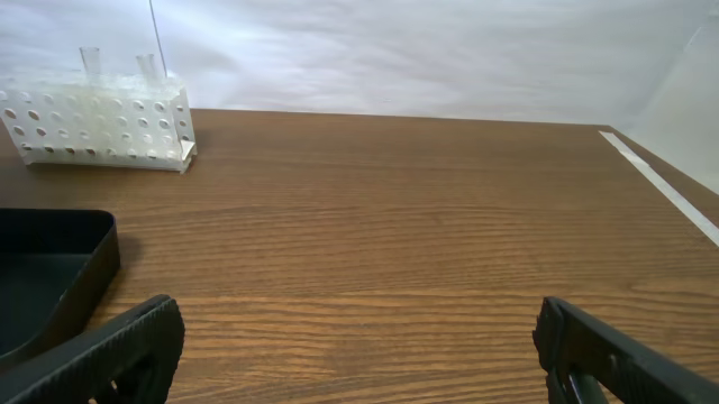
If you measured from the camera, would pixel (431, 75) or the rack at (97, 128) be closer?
the rack at (97, 128)
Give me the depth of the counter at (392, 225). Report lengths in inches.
roughly 15.1 inches
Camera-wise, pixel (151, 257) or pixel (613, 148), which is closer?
pixel (151, 257)
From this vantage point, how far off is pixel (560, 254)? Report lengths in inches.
roughly 14.6 inches
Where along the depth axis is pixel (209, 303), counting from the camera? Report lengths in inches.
roughly 11.1 inches
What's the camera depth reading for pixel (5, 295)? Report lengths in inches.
roughly 10.6 inches
